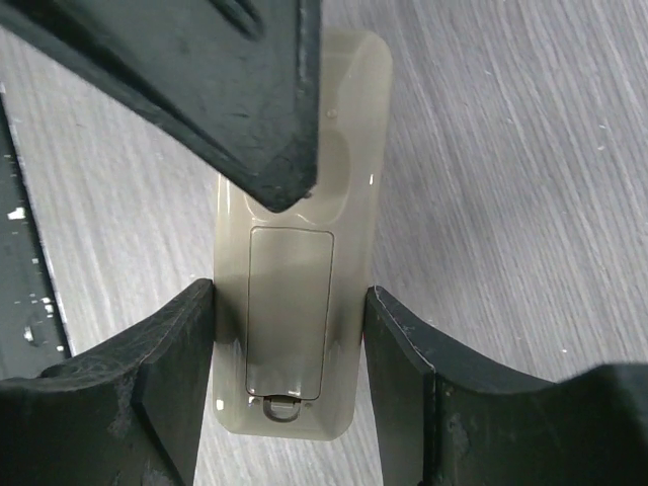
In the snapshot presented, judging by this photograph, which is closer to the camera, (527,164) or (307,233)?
(307,233)

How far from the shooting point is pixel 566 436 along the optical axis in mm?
45

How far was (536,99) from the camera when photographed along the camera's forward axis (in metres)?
0.213

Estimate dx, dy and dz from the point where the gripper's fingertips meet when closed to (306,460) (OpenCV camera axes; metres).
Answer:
(0.002, 0.096, 0.077)

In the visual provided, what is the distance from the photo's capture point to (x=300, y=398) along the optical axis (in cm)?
13.5

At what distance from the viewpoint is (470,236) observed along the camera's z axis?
0.712 feet

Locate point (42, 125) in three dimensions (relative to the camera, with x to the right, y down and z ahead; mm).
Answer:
(-162, -68, 241)

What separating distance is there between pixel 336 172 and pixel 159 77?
60 millimetres

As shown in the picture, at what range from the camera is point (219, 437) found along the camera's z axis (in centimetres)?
23.1

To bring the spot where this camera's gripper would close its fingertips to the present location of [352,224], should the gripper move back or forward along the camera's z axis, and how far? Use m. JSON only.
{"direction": "back", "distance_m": 0.025}

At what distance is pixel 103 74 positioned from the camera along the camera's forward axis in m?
0.066

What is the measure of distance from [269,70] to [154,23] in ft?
0.069

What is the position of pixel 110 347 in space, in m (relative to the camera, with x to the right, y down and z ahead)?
(-0.044, 0.021, 0.087)

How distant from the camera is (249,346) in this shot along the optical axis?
0.132 metres

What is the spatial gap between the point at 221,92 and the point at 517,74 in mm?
184

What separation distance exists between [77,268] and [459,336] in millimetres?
209

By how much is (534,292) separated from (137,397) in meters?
0.194

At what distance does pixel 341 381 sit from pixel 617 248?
155mm

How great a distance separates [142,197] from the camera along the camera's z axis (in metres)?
0.235

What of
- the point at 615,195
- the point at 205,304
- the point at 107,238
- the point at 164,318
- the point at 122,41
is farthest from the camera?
the point at 107,238

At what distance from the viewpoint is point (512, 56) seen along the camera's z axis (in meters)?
0.214

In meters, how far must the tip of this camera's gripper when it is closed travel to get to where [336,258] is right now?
0.031

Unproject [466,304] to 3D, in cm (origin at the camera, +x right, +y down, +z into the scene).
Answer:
(6.9, 3.0, 21.8)

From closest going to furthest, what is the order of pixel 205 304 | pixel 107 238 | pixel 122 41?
pixel 122 41
pixel 205 304
pixel 107 238

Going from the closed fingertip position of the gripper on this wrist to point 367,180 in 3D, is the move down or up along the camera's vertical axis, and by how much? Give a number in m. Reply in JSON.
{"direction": "up", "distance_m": 0.035}

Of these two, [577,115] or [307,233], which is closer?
[307,233]

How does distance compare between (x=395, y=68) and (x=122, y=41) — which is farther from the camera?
(x=395, y=68)
